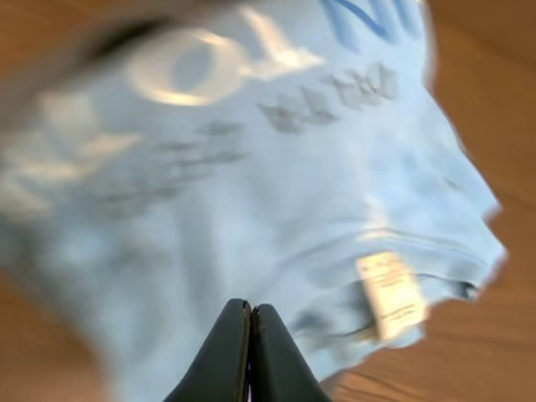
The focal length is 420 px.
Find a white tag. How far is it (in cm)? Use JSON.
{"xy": [388, 278], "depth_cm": 19.0}
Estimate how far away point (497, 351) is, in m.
0.38
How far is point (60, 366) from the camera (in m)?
0.28
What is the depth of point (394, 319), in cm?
18.3
